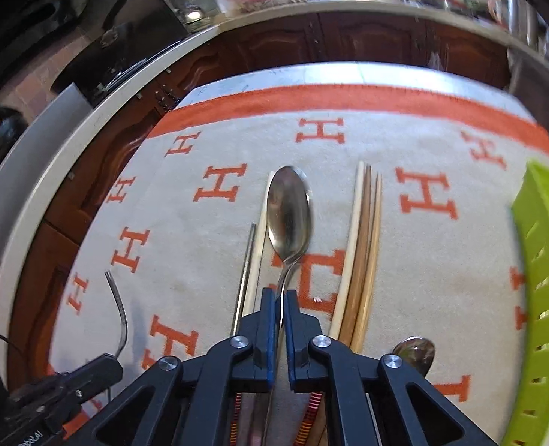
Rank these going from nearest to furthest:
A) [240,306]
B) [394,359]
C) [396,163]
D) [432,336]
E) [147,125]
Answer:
1. [394,359]
2. [432,336]
3. [240,306]
4. [396,163]
5. [147,125]

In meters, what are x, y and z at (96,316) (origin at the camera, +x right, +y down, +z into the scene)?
(-0.176, 0.086, 0.161)

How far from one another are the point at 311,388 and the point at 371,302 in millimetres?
68

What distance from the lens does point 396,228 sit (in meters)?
0.14

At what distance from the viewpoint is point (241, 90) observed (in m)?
0.32

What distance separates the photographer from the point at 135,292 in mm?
163

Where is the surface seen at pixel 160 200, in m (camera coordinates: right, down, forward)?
(-0.117, -0.025, 0.216)

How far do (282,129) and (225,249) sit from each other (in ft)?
0.45

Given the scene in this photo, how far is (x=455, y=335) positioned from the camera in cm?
8.9

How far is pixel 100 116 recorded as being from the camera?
0.31 metres

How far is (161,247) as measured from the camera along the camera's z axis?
0.592 feet

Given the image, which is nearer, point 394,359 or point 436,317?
point 394,359

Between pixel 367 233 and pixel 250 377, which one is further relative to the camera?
pixel 367 233

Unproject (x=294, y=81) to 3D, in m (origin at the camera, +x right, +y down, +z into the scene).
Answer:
(0.029, -0.214, 0.297)

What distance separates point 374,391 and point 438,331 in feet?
0.22

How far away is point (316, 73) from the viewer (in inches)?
11.90

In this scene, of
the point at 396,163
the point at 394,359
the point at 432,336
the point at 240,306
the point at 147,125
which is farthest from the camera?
the point at 147,125

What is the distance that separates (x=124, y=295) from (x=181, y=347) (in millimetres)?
82

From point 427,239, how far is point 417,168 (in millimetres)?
65

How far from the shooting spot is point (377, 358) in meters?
0.10

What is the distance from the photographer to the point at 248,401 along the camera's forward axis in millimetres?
100

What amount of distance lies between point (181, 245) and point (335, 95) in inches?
9.31
